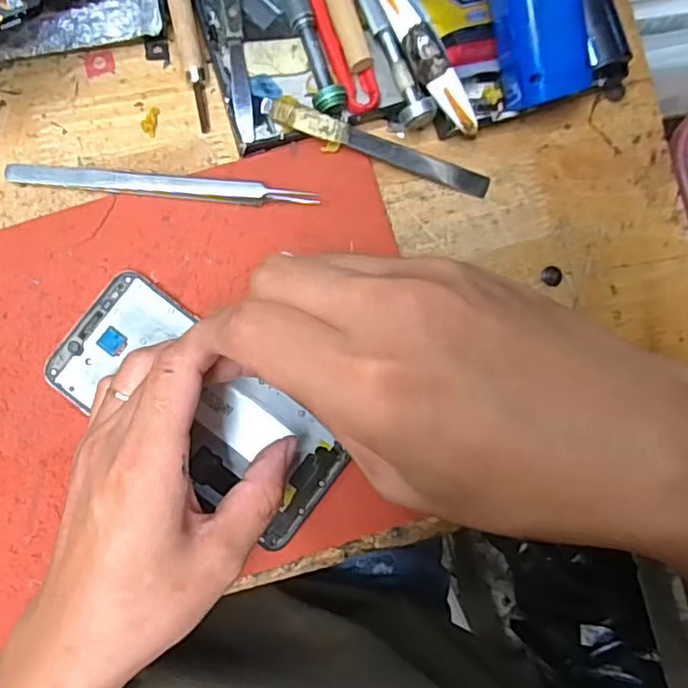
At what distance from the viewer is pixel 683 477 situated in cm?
17.9

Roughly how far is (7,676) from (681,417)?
0.856ft

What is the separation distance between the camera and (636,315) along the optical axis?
14.26 inches

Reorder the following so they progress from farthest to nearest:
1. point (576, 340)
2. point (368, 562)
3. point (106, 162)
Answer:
point (368, 562) > point (106, 162) > point (576, 340)

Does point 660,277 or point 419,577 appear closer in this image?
point 660,277

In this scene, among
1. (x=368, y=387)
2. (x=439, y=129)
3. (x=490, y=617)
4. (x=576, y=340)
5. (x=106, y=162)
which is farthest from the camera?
(x=490, y=617)

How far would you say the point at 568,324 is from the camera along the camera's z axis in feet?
0.646

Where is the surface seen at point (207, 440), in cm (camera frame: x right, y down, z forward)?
(-7.0, 4.8, 29.3)

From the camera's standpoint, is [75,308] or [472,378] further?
[75,308]

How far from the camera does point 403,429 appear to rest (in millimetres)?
169

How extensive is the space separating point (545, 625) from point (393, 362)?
753mm

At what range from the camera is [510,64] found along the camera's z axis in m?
0.329

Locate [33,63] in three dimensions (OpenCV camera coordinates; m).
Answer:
(-0.161, -0.145, 0.291)

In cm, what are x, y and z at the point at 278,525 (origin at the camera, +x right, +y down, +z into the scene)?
(-3.5, 9.2, 30.0)

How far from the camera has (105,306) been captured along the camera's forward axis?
0.284m

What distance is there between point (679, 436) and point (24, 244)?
0.920ft

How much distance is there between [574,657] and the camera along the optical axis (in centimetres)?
76.6

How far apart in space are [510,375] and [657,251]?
235 mm

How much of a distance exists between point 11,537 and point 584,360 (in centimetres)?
26.1

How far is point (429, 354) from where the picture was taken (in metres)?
0.169

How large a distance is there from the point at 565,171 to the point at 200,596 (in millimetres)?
288

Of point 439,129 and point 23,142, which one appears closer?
point 23,142

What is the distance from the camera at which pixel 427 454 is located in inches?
6.80
